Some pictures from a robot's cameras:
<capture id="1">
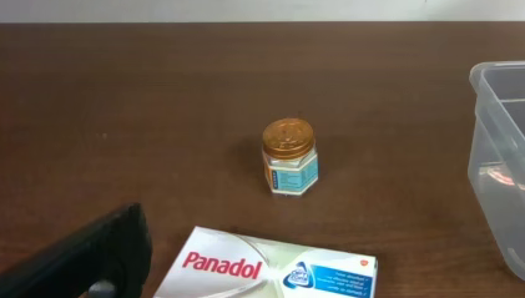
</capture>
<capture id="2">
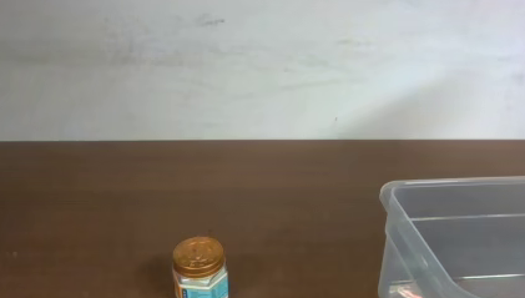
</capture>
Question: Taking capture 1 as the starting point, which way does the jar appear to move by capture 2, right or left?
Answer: left

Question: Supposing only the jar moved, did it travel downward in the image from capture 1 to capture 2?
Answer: yes

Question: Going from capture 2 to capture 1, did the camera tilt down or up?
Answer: down

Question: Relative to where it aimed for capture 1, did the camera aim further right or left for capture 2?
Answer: right

